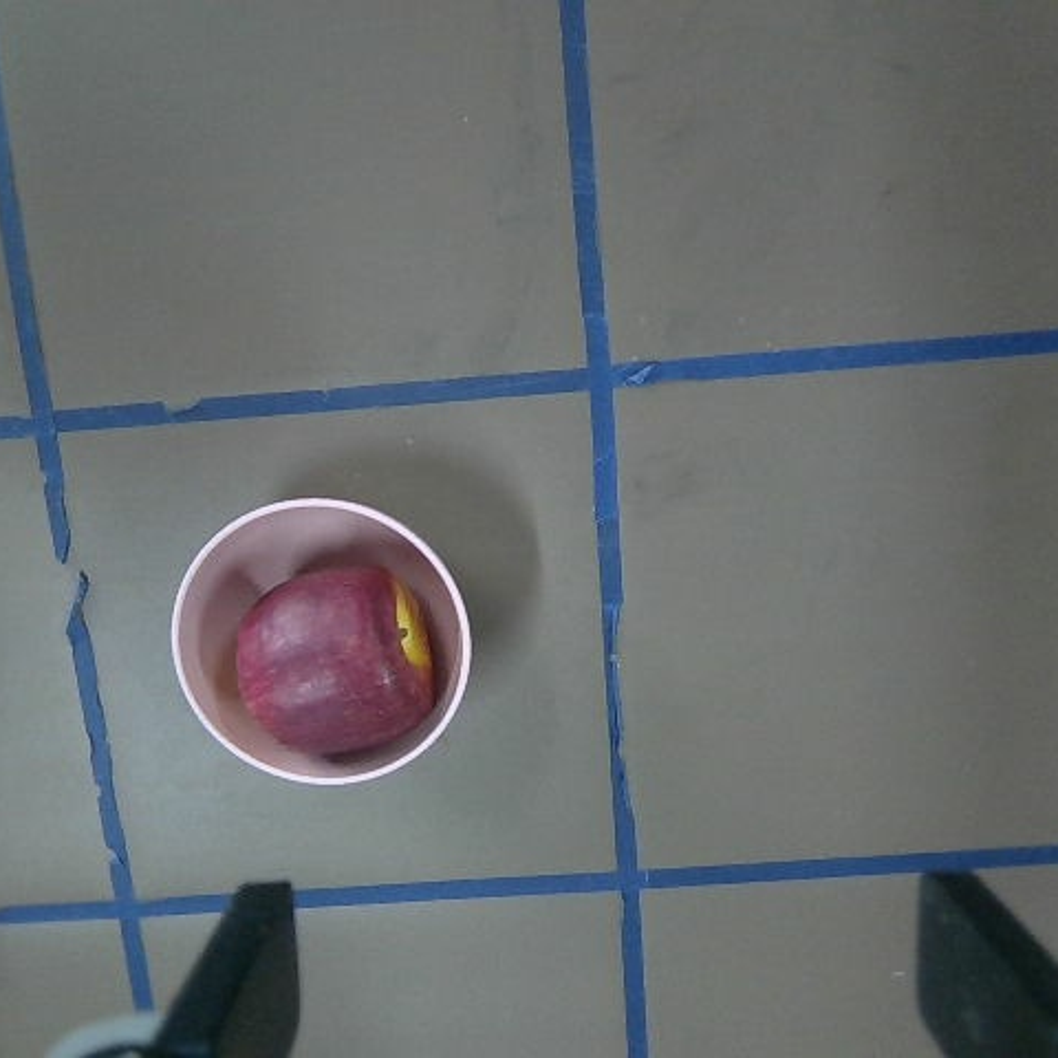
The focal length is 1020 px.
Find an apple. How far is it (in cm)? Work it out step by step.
Position in the image: (331, 644)
Edge pixels: (239, 674), (429, 647)
Size in pixels = sqrt((429 - 239)^2 + (674 - 647)^2) = 192 px
Actual size: about 7.6 cm
Distance = focal length * actual size / size in pixels = 1020 * 7.6 / 192 = 40.4 cm
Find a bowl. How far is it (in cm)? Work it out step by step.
Position in the image: (287, 538)
Edge pixels: (173, 641), (470, 641)
Size in pixels = 470 - 173 = 297 px
Actual size: about 11.9 cm
Distance = focal length * actual size / size in pixels = 1020 * 11.9 / 297 = 40.9 cm
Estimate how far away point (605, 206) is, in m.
0.421
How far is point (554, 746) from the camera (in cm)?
47.2
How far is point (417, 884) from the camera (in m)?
0.489
